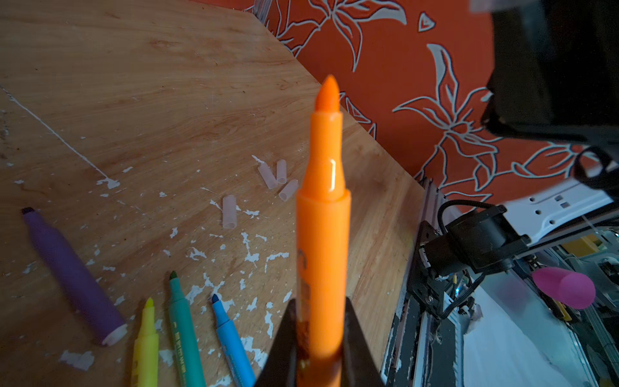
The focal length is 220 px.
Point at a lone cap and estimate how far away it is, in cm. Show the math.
Location: (229, 212)
Opposite edges: (230, 194), (230, 229)
Size in the image = 229 - 194 = 35 px
Real size ≈ 4.0 cm
Distance = focal length · real size / size in the image = 220 · 4.0 / 35 = 25.1 cm
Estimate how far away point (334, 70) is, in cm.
68.0
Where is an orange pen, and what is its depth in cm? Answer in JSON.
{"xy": [323, 217], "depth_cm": 6.0}
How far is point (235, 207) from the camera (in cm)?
26.5
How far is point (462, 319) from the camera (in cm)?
38.5
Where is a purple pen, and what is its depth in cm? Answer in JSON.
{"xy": [72, 275], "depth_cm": 16.3}
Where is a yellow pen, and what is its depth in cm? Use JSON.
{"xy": [147, 342], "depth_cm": 16.3}
